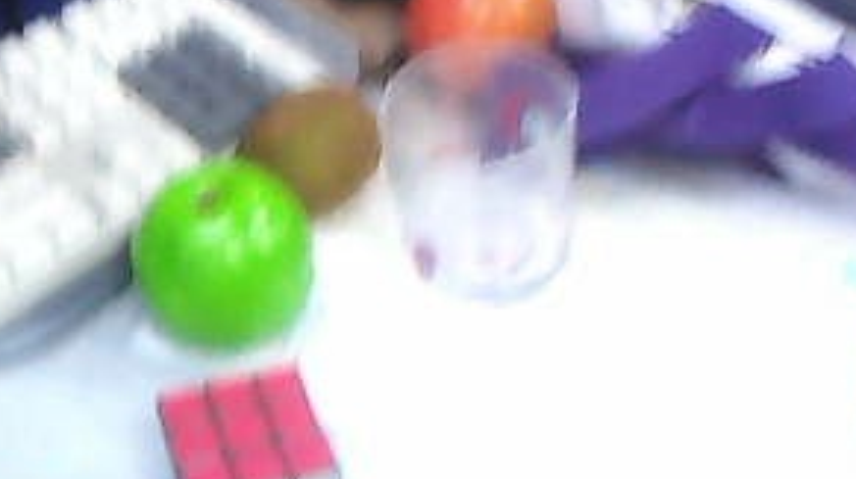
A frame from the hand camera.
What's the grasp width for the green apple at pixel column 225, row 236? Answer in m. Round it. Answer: 0.08 meters
